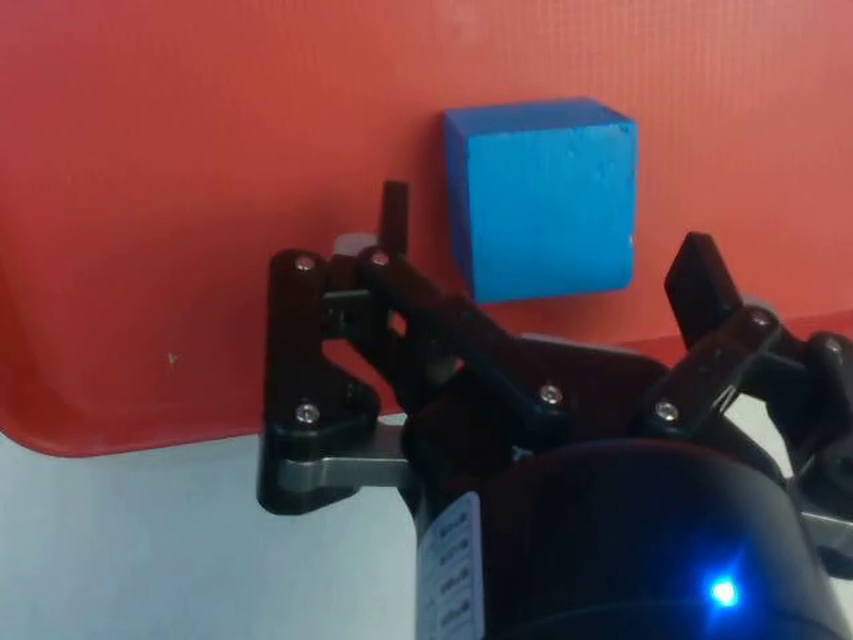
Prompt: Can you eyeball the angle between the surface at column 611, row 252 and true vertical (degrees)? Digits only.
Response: 89

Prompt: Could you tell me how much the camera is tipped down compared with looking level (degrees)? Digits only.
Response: 67

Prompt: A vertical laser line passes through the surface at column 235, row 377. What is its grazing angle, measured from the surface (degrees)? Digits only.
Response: 89

